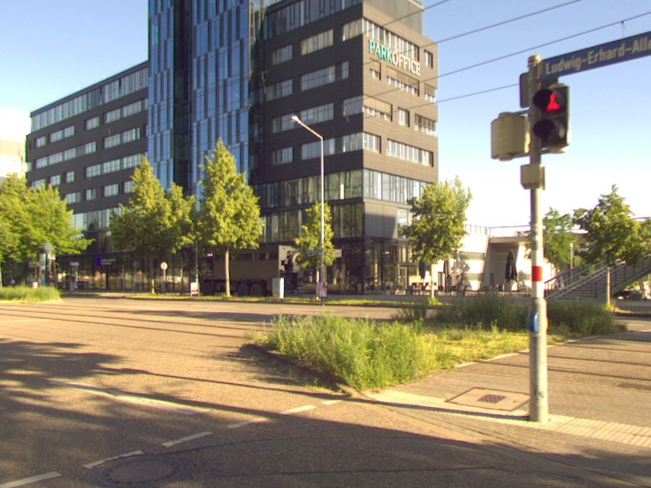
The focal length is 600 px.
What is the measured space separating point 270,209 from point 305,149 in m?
7.20

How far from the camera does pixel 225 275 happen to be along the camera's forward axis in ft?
142

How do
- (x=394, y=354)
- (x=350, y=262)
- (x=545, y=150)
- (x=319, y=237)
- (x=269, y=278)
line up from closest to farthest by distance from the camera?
1. (x=545, y=150)
2. (x=394, y=354)
3. (x=319, y=237)
4. (x=269, y=278)
5. (x=350, y=262)

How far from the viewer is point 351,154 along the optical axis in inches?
2098

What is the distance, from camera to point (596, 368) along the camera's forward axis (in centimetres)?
870

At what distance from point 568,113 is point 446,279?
50.3 m

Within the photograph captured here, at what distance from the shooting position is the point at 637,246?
25.5 metres

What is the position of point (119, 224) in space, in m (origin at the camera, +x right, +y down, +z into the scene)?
(-17.35, -1.57, 49.77)

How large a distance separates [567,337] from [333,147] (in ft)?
143

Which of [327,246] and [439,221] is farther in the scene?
[327,246]

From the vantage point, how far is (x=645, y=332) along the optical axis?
1589 centimetres

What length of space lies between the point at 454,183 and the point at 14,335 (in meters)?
68.5

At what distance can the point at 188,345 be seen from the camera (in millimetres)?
12205

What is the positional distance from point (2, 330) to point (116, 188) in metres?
65.7

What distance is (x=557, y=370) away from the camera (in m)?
8.62

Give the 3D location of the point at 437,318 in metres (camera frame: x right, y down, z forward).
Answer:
(2.99, 1.93, 15.91)

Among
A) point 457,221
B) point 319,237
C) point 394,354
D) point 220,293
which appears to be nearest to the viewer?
point 394,354

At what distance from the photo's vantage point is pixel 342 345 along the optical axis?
8.03 m

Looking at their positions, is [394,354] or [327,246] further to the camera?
[327,246]

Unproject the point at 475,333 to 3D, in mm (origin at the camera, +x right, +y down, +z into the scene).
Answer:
(3453, 2003, 13803)

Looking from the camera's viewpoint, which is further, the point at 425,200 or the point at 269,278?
the point at 269,278

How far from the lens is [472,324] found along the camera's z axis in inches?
589

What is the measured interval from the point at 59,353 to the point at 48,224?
56.4 m
